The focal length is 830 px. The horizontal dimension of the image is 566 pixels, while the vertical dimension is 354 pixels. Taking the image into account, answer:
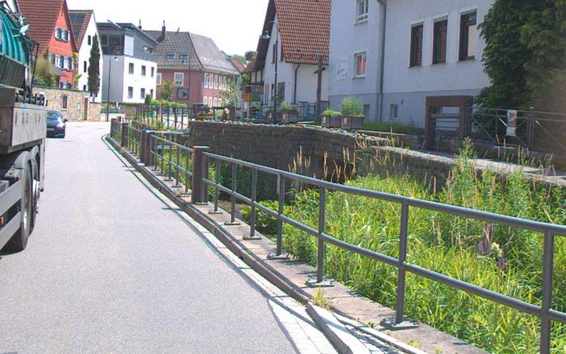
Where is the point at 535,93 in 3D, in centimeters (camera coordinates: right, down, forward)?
(746, -234, 2446)

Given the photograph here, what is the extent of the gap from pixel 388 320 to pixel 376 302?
2.56 ft

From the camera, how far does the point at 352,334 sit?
6.34 meters

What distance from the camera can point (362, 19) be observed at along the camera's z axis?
42621mm

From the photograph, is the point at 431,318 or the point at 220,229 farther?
the point at 220,229

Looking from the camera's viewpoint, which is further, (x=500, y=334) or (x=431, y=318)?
(x=431, y=318)

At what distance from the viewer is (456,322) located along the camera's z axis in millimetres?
7051

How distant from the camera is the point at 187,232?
12.9m

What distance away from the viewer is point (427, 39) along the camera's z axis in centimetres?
3484

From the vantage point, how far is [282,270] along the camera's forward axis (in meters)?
9.16

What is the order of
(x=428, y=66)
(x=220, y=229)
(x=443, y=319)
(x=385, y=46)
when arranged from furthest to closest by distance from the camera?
1. (x=385, y=46)
2. (x=428, y=66)
3. (x=220, y=229)
4. (x=443, y=319)

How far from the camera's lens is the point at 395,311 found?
286 inches

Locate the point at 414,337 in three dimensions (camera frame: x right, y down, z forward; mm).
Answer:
(979, 1138, 6258)

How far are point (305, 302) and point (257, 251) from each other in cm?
277

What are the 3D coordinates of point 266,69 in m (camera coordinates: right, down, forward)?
(-1.28, -7.69, 62.34)

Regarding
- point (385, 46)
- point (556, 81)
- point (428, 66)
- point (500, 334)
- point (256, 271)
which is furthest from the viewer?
point (385, 46)

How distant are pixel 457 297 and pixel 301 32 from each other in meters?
49.6

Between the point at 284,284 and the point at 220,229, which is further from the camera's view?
the point at 220,229

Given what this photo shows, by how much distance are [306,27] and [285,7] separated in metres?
2.21

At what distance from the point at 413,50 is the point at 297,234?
2748 centimetres

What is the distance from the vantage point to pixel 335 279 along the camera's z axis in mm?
8727

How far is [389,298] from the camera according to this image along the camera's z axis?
811 cm

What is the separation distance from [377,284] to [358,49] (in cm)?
3564
